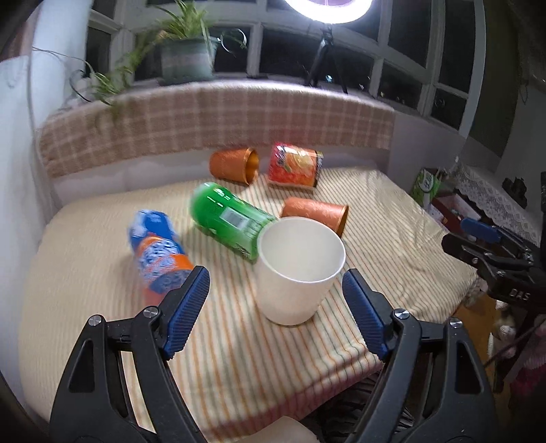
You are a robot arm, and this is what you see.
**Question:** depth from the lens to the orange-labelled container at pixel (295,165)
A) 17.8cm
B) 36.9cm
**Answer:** B) 36.9cm

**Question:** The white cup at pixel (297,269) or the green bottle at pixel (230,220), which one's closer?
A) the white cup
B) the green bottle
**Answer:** A) the white cup

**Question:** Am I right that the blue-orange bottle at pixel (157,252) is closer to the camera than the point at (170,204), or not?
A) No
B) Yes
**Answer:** B) Yes

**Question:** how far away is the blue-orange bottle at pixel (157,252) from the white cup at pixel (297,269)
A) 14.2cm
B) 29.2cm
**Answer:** A) 14.2cm

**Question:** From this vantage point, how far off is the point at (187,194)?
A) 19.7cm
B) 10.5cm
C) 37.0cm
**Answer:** C) 37.0cm

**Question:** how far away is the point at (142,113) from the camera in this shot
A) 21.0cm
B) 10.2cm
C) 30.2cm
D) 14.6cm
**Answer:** C) 30.2cm

